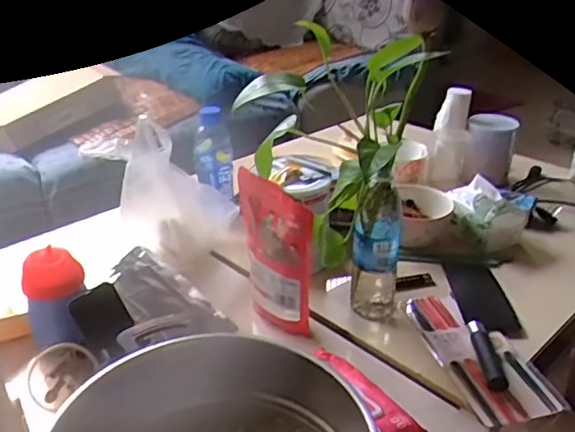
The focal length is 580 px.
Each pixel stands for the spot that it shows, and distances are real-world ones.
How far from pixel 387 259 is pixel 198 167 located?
45.4cm

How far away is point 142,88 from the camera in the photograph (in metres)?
2.014

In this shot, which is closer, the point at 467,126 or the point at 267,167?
the point at 267,167

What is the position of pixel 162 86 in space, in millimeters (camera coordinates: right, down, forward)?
(-429, -441, 1978)

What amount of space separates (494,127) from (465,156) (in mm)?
80

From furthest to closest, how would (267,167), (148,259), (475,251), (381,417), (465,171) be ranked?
(465,171) → (475,251) → (267,167) → (148,259) → (381,417)

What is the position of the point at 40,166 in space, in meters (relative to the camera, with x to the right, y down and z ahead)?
(-0.713, -0.143, 1.673)

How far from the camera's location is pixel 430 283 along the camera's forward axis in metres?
0.913

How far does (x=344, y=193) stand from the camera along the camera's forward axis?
72.2cm

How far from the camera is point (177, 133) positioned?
1.816 m

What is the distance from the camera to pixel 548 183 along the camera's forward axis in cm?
126.8

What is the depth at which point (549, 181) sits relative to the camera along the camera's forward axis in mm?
1252

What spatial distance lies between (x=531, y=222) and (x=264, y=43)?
199.6 cm

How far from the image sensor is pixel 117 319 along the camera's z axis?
708 mm

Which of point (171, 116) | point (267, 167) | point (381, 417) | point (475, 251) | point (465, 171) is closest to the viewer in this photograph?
point (381, 417)

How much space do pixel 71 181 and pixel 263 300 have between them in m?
1.042

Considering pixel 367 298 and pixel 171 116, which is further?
pixel 171 116

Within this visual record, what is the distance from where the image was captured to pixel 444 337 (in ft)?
2.585

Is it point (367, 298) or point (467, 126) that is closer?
point (367, 298)

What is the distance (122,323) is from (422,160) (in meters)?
0.712

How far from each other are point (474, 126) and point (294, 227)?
652 millimetres

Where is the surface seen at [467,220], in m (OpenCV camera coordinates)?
(0.305, 0.008, 0.984)

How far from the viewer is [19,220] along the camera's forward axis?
164.4 cm
